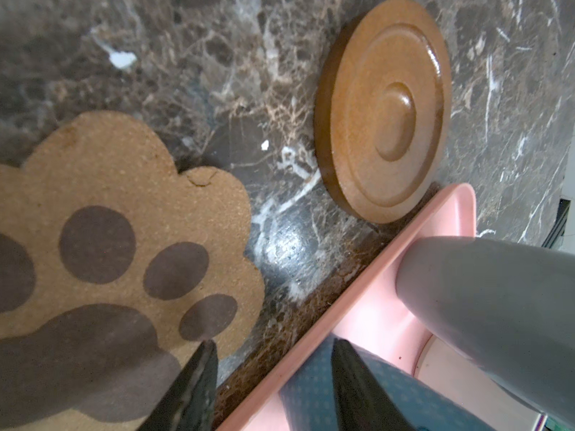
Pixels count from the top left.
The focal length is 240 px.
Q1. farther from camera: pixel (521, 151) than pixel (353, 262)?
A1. yes

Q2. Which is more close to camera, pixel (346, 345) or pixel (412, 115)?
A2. pixel (346, 345)

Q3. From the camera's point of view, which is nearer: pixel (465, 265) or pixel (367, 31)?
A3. pixel (367, 31)

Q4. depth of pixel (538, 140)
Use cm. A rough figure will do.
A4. 32 centimeters

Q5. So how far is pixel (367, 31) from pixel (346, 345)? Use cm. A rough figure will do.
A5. 12 centimeters

